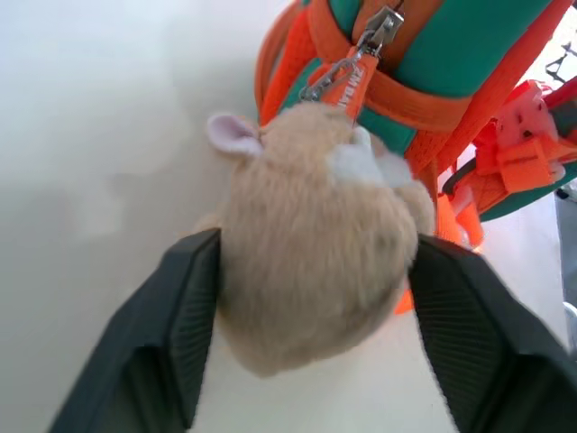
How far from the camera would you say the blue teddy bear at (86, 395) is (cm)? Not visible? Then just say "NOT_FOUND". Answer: NOT_FOUND
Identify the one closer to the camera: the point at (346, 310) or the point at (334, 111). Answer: point at (346, 310)
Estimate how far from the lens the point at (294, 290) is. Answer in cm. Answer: 8.1
